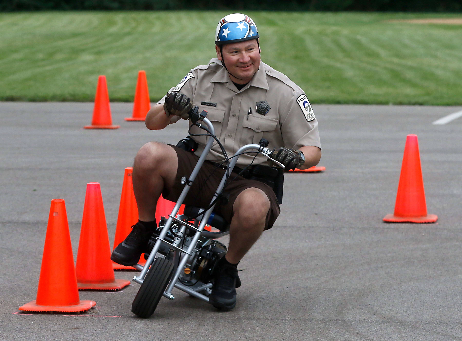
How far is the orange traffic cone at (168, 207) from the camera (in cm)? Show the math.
Opposite edges: (155, 209), (184, 209)
True size ≈ 20.7 cm
Size in the image = 184 - 155 = 29 px
Focal length ≈ 1390 px
Depth = focal length × true size / size in the image = 1390 × 20.7 / 29 = 992.2 cm
